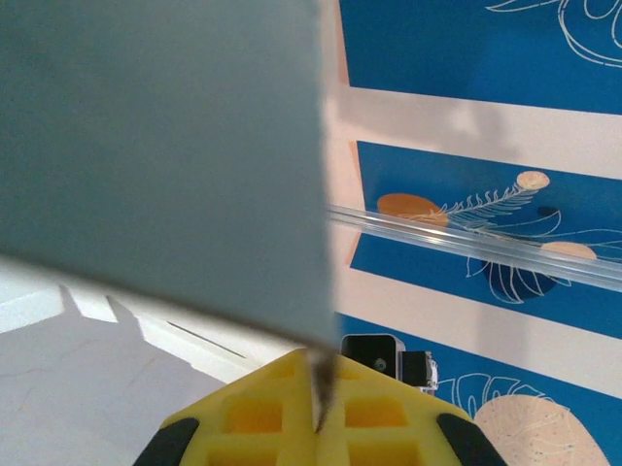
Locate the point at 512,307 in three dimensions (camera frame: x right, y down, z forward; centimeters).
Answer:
(42.0, 15.7, 79.3)

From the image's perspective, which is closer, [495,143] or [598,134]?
[598,134]

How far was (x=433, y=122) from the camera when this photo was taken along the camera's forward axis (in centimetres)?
60.6

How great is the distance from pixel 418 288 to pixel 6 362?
725 mm

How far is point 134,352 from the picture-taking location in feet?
1.518

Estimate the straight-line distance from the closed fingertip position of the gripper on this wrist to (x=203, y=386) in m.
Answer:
0.618

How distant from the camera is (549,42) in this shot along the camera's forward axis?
17.35 inches

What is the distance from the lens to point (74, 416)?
15.62 inches

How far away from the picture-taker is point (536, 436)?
0.684 metres

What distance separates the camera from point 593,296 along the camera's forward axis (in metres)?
0.774

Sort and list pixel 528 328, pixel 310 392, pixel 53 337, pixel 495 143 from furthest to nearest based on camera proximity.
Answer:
1. pixel 528 328
2. pixel 495 143
3. pixel 53 337
4. pixel 310 392

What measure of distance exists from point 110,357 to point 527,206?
709 mm

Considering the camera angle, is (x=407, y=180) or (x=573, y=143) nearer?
(x=573, y=143)

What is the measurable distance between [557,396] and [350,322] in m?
0.412

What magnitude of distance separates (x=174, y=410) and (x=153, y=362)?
12.0 cm

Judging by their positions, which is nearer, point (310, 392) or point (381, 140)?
point (310, 392)

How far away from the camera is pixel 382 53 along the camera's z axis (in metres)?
0.529

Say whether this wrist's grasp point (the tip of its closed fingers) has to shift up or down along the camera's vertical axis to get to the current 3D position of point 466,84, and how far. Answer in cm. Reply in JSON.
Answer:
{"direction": "up", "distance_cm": 24.0}

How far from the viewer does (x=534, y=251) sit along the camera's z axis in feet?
2.652

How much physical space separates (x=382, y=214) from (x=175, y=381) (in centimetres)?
57.4

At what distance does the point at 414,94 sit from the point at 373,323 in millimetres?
481

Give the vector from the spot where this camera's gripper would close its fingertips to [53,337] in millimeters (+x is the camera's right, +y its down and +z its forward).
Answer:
(-243, 64, 261)

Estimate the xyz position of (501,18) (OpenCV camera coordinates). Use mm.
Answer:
(219, -247, 437)

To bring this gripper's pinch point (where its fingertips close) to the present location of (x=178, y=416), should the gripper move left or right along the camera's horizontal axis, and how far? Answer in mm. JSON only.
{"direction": "left", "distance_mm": 24}

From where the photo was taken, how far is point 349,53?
0.549 meters

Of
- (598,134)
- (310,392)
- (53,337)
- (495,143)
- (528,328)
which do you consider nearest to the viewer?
(310,392)

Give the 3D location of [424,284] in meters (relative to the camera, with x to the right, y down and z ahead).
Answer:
(0.251, 0.117, 0.851)
